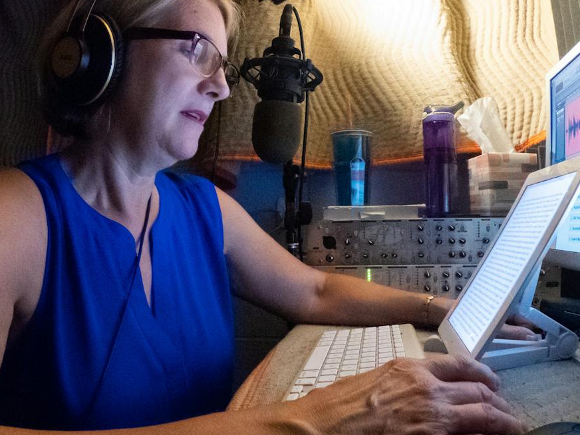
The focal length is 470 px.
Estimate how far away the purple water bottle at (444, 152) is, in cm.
133.7
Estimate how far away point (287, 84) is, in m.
1.161
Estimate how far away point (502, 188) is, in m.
1.214
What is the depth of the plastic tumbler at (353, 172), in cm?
142.3
